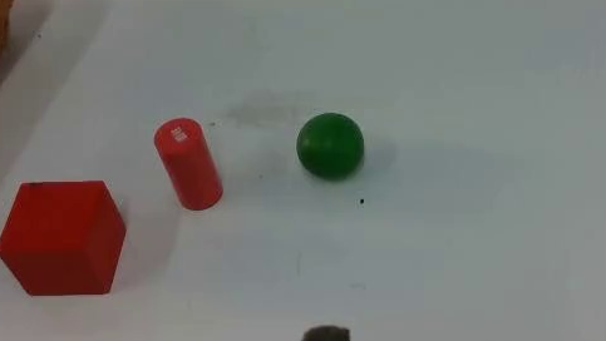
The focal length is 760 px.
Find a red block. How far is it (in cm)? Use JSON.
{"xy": [62, 237], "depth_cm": 42.5}
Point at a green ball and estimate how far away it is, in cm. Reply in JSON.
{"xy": [329, 139], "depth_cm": 48.6}
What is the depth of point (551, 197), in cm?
49.3
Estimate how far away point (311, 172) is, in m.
0.498
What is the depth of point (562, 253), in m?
0.464
